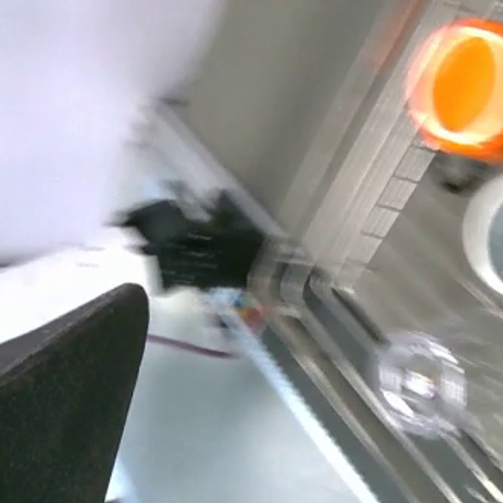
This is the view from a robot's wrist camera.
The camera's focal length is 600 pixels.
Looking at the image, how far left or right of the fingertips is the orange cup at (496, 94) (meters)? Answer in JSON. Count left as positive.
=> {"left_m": -0.096}
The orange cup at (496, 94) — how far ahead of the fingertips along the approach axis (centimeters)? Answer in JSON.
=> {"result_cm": 20.1}
